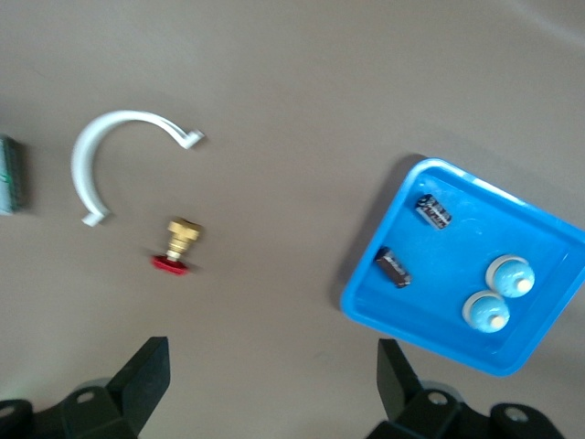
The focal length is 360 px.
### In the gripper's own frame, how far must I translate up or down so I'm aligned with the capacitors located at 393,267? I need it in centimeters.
3.2 down

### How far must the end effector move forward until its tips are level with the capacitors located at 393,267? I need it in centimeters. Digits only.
34.8

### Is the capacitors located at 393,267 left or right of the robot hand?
right

